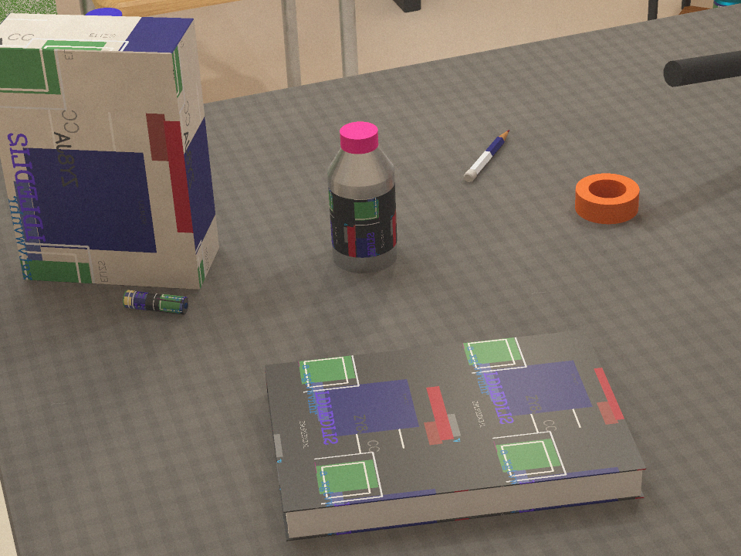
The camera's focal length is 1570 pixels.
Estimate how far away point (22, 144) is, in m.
1.213
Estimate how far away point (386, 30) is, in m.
3.466
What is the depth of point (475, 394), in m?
1.089
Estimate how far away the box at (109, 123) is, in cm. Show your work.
Real size: about 21.7 cm
Edge pixels: (109, 16), (109, 284)
Apparent size = 284 - 16 = 268 px
Depth = focal length * real size / apparent size = 1570 * 21.7 / 268 = 127.1 cm
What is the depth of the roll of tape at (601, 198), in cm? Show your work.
Real size: about 5.3 cm
Edge pixels: (575, 198), (638, 198)
Apparent size = 638 - 575 = 63 px
Depth = focal length * real size / apparent size = 1570 * 5.3 / 63 = 132.1 cm
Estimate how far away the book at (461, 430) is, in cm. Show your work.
Real size: about 23.6 cm
Edge pixels: (275, 453), (620, 411)
Apparent size = sqrt((620 - 275)^2 + (453 - 411)^2) = 348 px
Depth = focal length * real size / apparent size = 1570 * 23.6 / 348 = 106.5 cm
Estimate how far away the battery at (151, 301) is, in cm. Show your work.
Real size: about 5.3 cm
Edge pixels: (123, 298), (188, 306)
Apparent size = sqrt((188 - 123)^2 + (306 - 298)^2) = 65 px
Depth = focal length * real size / apparent size = 1570 * 5.3 / 65 = 128.0 cm
